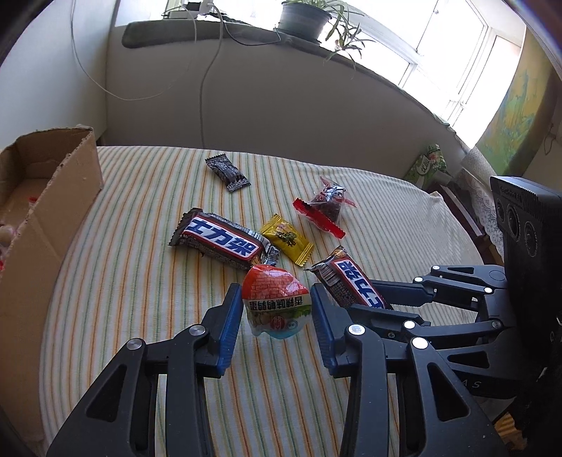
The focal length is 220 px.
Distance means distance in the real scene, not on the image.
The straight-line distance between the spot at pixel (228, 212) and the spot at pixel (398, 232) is 21.8 cm.
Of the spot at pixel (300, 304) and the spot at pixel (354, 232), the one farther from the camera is the spot at pixel (354, 232).
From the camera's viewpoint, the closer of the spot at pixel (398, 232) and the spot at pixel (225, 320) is the spot at pixel (225, 320).
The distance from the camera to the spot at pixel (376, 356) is 6.1 cm.
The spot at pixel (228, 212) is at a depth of 19.4 cm.
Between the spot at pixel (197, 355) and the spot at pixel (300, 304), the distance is 6.4 cm.
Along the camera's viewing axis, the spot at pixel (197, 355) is 6.7 cm out.
